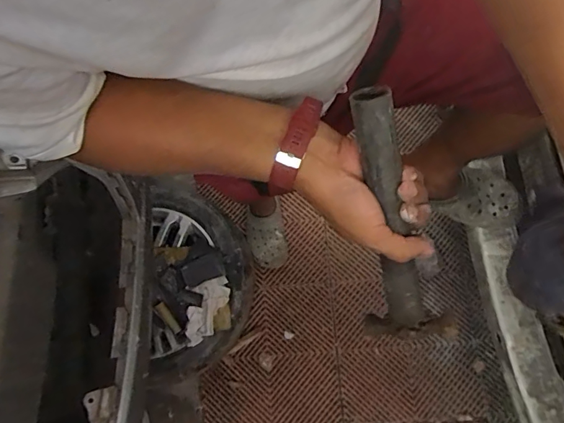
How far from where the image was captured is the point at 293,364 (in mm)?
1338

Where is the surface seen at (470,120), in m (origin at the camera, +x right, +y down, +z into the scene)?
(0.291, -0.142, 0.702)

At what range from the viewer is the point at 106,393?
2.171 feet

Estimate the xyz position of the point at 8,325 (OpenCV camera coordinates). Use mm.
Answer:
(-333, 140, 553)

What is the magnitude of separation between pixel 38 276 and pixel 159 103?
0.364 metres

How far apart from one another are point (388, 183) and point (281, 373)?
1.078 meters

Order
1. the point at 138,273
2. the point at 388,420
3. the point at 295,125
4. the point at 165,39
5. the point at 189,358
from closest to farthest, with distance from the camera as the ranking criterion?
the point at 165,39 → the point at 295,125 → the point at 138,273 → the point at 189,358 → the point at 388,420

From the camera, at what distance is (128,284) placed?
73.2 centimetres

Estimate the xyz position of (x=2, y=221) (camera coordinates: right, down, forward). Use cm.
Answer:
(-35.8, 1.3, 58.0)

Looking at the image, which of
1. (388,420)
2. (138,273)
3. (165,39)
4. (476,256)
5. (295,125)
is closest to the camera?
(165,39)

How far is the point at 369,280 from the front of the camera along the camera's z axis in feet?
4.516

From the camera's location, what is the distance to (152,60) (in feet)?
1.113

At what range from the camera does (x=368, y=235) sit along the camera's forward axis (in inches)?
15.22

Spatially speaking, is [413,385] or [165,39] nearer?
[165,39]

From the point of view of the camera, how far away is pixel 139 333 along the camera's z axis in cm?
72.7

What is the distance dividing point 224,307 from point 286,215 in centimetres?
38.8

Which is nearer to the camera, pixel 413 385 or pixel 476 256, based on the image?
pixel 476 256

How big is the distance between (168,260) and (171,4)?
0.995 meters

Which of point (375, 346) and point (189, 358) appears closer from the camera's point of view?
point (189, 358)

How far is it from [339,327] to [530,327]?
0.584 metres

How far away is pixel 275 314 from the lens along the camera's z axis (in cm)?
137.7

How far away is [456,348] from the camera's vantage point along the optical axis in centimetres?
132.4

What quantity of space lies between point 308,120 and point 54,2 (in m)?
0.206
